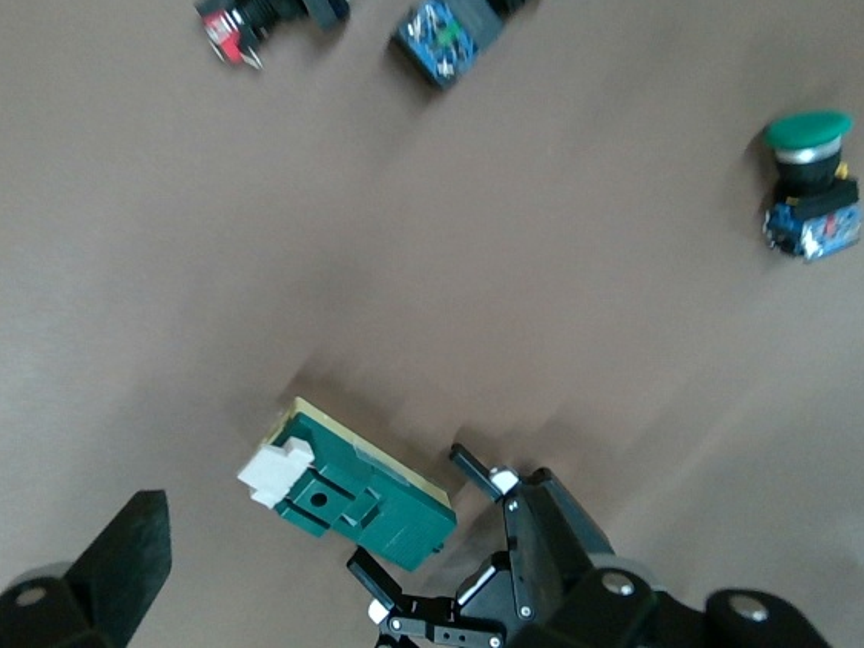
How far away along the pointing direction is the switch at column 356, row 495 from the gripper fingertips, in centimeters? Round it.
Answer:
14 centimeters
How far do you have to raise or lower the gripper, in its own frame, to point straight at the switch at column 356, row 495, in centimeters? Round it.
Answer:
7 centimeters down
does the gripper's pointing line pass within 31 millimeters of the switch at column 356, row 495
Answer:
no
